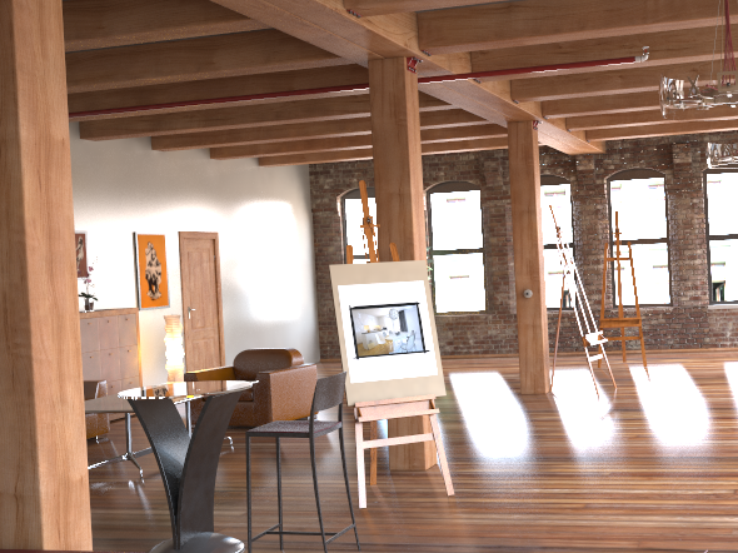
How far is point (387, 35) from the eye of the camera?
7.53 meters

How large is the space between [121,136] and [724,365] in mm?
7993

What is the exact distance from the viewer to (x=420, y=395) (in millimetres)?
7375

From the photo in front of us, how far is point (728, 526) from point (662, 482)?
1.26 metres

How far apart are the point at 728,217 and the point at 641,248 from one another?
55.1 inches

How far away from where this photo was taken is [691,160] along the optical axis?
1615 centimetres

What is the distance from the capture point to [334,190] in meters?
18.4

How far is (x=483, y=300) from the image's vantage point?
17744 millimetres

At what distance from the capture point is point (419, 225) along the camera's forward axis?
8373 mm

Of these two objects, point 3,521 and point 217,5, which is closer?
point 3,521

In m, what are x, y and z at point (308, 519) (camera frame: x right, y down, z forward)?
(-0.37, 1.50, 6.90)

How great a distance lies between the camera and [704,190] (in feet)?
53.9

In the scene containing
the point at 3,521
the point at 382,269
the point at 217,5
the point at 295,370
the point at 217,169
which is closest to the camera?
the point at 3,521

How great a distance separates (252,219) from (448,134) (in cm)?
371

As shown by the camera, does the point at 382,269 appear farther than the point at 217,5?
Yes

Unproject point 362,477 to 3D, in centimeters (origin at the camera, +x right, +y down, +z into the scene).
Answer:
(-4, 129, 715)

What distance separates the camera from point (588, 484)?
734cm

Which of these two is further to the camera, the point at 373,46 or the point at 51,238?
the point at 373,46

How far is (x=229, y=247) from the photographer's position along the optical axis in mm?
15836

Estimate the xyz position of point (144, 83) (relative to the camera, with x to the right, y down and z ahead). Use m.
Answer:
(-1.81, -1.57, 9.21)

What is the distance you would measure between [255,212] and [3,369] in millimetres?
12543

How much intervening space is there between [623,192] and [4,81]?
1384cm

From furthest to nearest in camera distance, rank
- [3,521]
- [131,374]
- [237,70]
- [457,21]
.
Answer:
1. [131,374]
2. [237,70]
3. [457,21]
4. [3,521]
